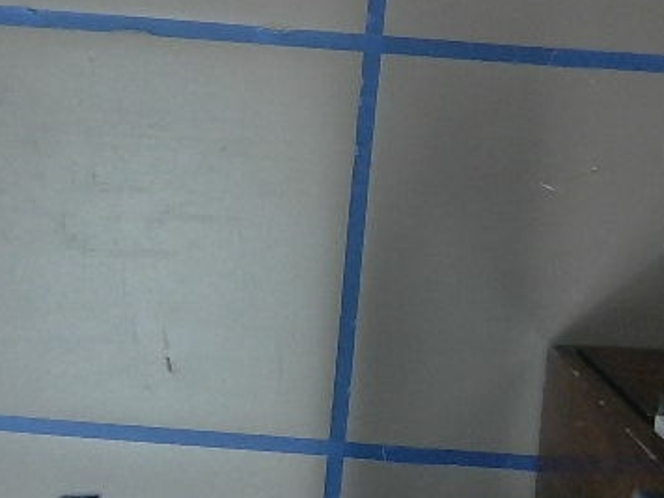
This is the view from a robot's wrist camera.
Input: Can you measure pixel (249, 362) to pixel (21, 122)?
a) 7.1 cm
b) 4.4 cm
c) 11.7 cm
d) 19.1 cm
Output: d) 19.1 cm
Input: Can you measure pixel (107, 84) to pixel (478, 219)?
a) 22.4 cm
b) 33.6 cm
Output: a) 22.4 cm
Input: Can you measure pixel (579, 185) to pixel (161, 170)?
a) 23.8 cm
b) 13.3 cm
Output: a) 23.8 cm
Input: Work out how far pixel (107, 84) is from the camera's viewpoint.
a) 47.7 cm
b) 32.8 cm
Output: a) 47.7 cm
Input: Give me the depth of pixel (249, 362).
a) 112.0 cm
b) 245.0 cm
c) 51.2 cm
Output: c) 51.2 cm
